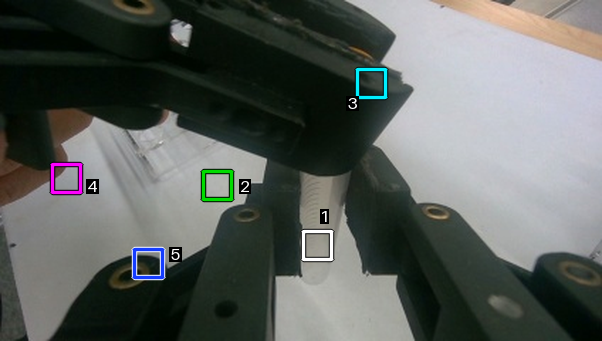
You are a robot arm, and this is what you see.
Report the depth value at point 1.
about 10.6 centimetres
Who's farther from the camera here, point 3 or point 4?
point 4
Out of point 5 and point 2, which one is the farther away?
point 2
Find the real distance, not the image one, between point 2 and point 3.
about 17.8 centimetres
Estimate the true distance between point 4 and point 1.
about 23.2 centimetres
